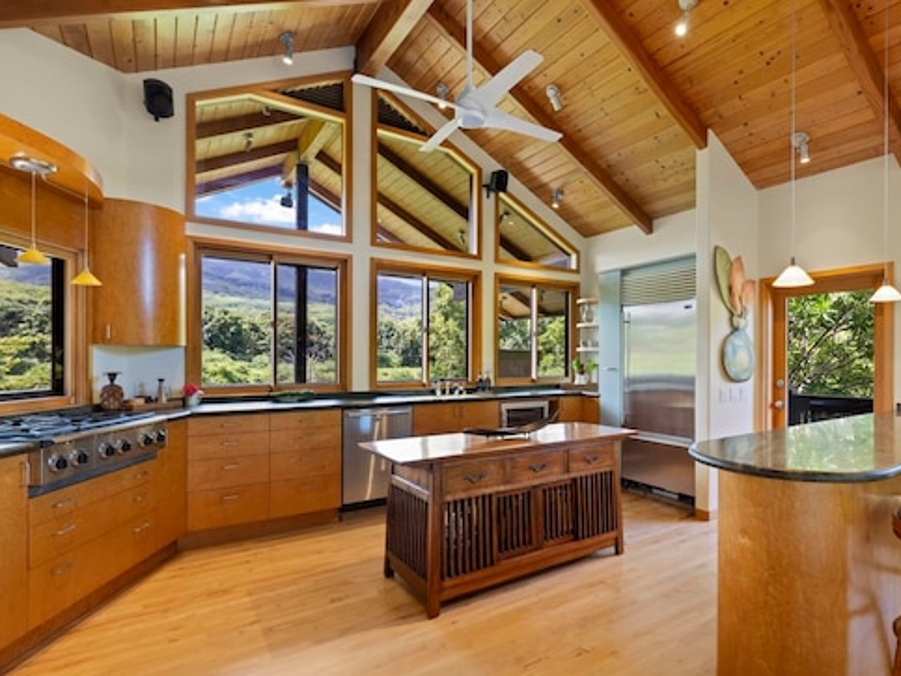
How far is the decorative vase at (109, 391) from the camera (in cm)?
367.8
